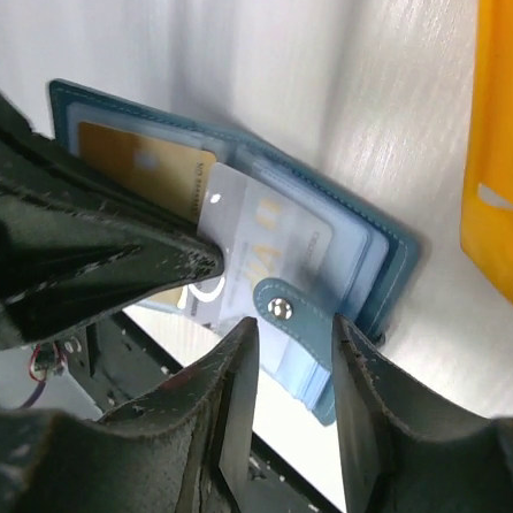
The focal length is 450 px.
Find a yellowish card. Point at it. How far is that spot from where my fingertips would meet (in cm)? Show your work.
Where the fingertips would meet: pixel (295, 326), depth ≈ 14.9 cm
Yellowish card: pixel (165, 171), depth ≈ 17.7 cm
Ahead = object depth − fingertip depth = 17.7 − 14.9 = 2.8 cm
Right of the fingertips ≈ -5.2 cm
Down from the fingertips ≈ -5.7 cm
Total distance = √(ahead² + right² + down²) = √(2.8² + (-5.2)² + (-5.7)²) = 8.2 cm
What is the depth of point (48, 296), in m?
0.170
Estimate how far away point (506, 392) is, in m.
0.146
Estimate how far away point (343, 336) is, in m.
0.123
